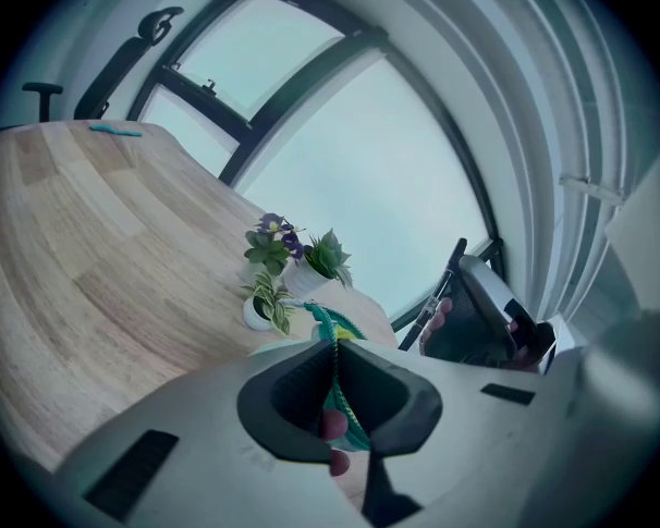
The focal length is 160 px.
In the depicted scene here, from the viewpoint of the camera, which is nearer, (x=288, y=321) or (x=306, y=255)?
(x=288, y=321)

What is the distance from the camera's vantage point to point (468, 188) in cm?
87.7

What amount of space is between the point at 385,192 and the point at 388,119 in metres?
0.413

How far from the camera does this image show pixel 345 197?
90.4 cm

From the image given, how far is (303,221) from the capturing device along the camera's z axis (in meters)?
0.964

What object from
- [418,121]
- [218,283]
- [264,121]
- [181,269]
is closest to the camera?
[181,269]

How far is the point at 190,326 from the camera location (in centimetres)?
17.7

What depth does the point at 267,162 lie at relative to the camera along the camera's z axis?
0.773 m

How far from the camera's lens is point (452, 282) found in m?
0.145

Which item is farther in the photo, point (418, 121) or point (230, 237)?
point (418, 121)

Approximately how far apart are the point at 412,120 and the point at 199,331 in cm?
119.9

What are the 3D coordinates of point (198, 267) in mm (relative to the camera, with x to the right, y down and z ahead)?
(-230, 6, 244)

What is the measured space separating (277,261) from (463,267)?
0.258m

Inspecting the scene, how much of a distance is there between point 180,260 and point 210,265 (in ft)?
0.183

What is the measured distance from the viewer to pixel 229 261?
30.9 centimetres

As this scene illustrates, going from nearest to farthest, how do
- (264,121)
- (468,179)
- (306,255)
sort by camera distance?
(306,255), (264,121), (468,179)

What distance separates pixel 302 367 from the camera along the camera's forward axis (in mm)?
72

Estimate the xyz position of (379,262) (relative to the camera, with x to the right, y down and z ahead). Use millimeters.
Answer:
(356, -7, 1151)

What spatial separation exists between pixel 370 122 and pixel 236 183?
0.795m

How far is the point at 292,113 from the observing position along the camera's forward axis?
0.625 m

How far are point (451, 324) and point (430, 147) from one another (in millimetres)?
1077

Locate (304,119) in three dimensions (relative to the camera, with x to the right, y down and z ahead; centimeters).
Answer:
(-13.2, -73.9, 66.9)
